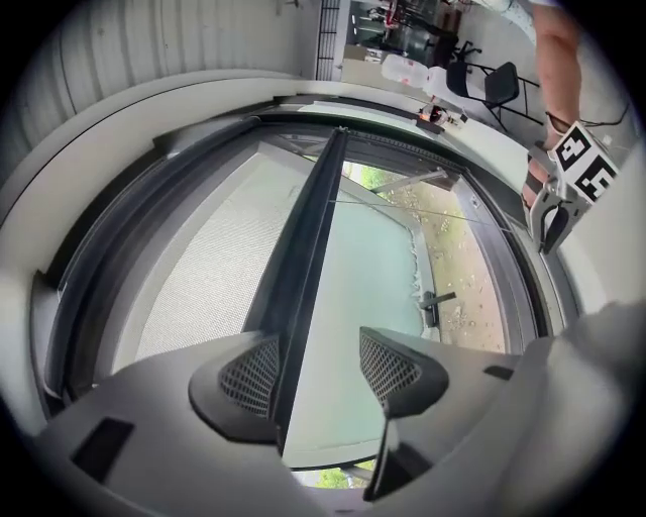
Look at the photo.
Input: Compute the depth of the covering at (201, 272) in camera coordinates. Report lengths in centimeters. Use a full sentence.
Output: The distance between the lens and the covering at (201, 272) is 26.0 cm.
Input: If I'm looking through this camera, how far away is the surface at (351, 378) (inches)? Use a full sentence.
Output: The camera sees the surface at (351, 378) at a depth of 11.0 in.
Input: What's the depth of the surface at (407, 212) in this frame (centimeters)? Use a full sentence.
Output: The surface at (407, 212) lies at roughly 60.3 cm from the camera.
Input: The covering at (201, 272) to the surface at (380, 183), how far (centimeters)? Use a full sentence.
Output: Measured in 3D, the distance from the covering at (201, 272) to the surface at (380, 183) is 64.3 cm.
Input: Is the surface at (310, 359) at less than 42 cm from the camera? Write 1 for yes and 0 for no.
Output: 1
